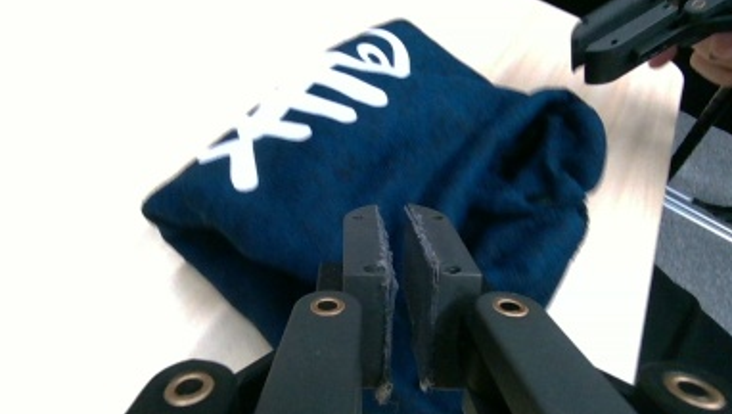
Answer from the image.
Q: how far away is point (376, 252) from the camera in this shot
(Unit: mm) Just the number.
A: 85
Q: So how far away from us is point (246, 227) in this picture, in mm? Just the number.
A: 152
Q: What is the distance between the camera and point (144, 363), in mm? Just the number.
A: 171
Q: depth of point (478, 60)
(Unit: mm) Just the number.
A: 345
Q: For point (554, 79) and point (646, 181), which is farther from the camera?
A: point (554, 79)
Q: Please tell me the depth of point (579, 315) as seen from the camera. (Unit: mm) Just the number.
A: 224
